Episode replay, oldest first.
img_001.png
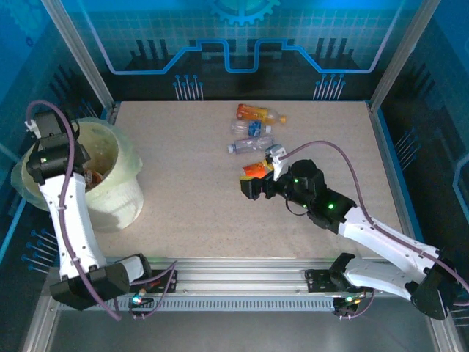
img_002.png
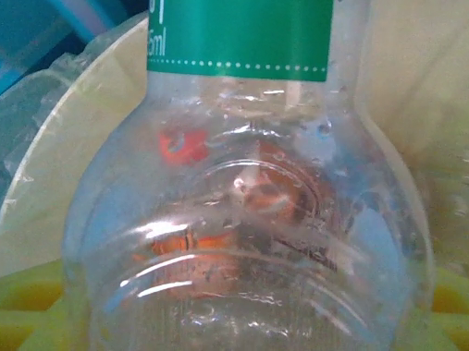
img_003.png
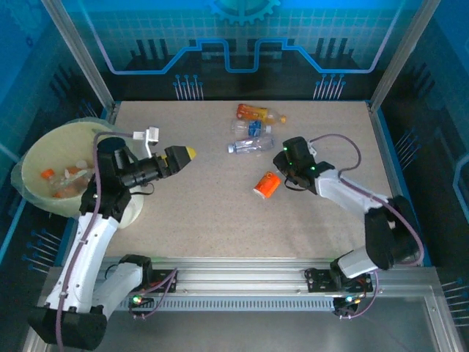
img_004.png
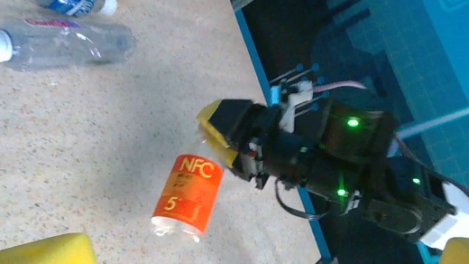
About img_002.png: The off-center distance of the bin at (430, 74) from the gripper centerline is 11.2 centimeters to the right.
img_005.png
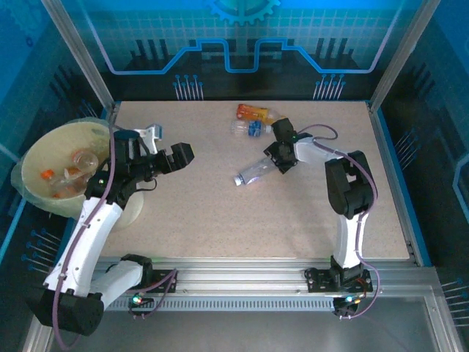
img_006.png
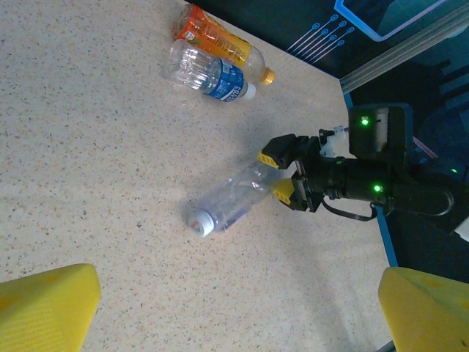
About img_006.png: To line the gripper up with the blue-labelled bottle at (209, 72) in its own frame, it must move 1.5 centimeters up.
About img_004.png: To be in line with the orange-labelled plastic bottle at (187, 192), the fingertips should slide 8.4 centimeters to the left.
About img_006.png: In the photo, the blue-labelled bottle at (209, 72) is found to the left of the gripper.
